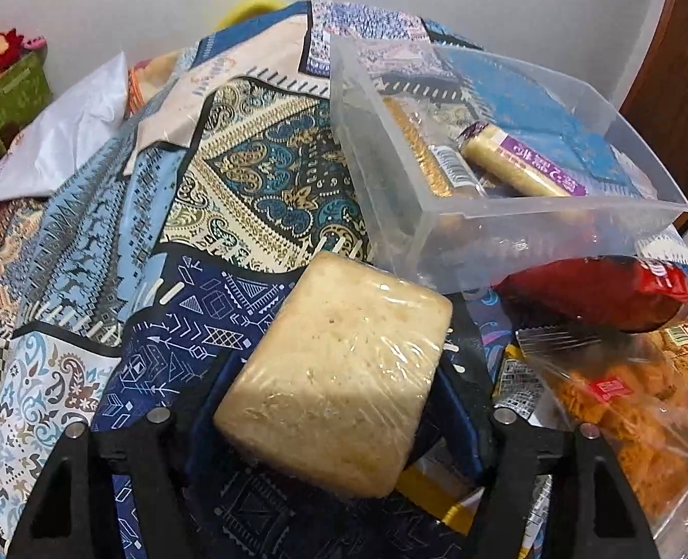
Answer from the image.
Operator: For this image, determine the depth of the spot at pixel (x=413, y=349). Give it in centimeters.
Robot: I'd say 9.7 centimeters.
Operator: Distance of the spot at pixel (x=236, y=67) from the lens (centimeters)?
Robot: It's 25.2 centimeters away.
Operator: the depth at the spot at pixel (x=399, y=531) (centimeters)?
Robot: About 8.7 centimeters from the camera.
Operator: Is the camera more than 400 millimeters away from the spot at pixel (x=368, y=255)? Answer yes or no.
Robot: no
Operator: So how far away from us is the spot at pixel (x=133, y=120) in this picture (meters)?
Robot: About 0.264 meters.
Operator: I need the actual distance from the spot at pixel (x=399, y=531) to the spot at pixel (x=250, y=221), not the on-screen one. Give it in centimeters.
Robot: About 17.5 centimeters, straight-line.
